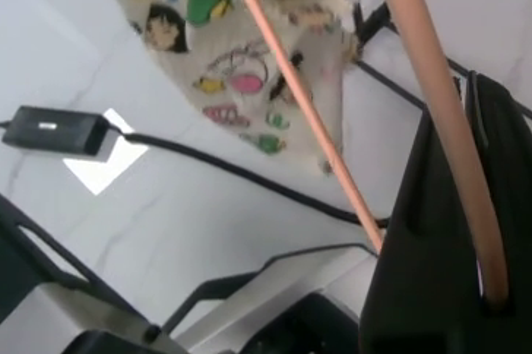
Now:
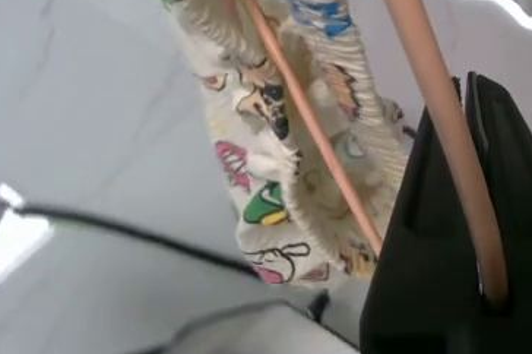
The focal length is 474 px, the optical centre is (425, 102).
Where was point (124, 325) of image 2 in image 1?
[217, 248]
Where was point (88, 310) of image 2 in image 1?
[186, 232]
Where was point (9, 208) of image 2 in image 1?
[121, 134]
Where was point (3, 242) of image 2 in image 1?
[116, 164]
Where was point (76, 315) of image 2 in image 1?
[176, 234]
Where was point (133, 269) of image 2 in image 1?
[224, 199]
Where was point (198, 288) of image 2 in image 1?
[280, 222]
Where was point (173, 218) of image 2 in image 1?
[258, 155]
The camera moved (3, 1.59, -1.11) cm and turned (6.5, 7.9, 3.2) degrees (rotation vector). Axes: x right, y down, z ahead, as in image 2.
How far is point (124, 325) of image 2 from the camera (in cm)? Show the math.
Same point in image 1: (217, 248)
Lens distortion: too large to triangulate
Depth by eye ≈ 93.9 cm
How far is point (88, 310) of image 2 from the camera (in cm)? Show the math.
Same point in image 1: (186, 232)
Lens distortion: too large to triangulate
Depth by eye ≈ 94.4 cm
